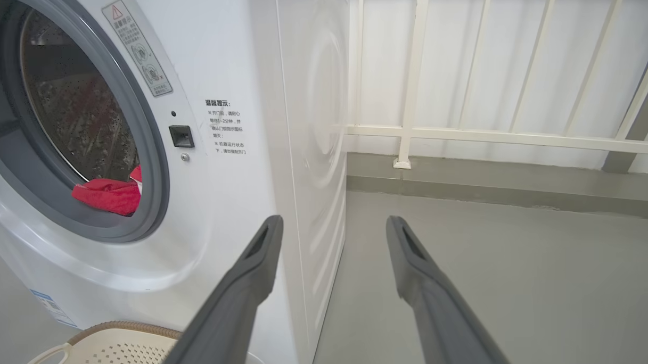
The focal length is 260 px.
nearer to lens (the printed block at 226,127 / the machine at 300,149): printed block
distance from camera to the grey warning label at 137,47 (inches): 8.5
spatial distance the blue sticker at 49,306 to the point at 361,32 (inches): 44.4
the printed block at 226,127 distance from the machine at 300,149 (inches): 3.6
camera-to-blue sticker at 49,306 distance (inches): 19.6
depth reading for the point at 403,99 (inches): 38.9
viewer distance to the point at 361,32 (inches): 35.9
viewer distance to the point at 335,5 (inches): 14.9
